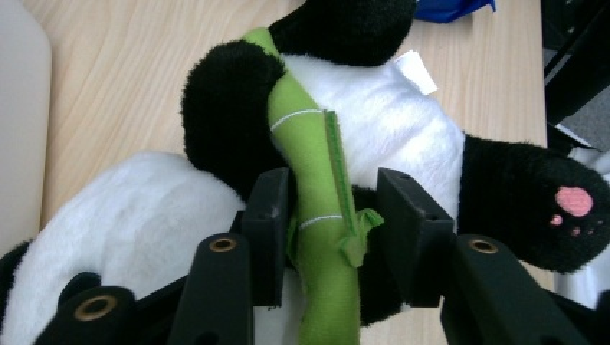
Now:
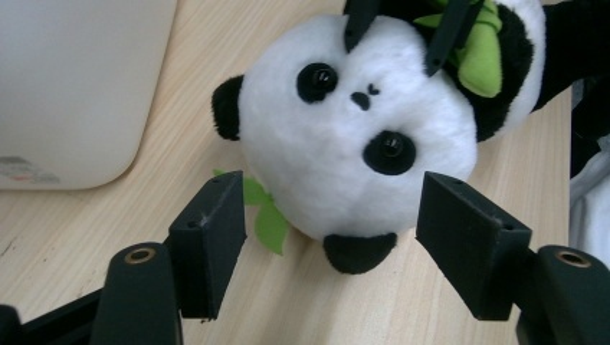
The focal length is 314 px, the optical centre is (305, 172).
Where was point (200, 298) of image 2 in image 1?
on the gripper
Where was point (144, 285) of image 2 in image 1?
on the gripper
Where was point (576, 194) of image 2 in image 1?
hidden
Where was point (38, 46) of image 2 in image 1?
out of view
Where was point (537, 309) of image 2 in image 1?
on the gripper
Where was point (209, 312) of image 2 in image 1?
on the gripper
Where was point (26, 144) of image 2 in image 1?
out of view
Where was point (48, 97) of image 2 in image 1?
out of view
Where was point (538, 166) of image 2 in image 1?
hidden
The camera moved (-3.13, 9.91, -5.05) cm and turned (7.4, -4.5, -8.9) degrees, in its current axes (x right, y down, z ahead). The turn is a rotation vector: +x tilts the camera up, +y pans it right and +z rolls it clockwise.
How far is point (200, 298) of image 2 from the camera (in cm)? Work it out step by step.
Match in image 1: it moves with the camera, so can't triangulate
Estimated depth ~ 7.3 cm
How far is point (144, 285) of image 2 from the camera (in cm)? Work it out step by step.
Match in image 1: it moves with the camera, so can't triangulate
Estimated depth ~ 5.7 cm
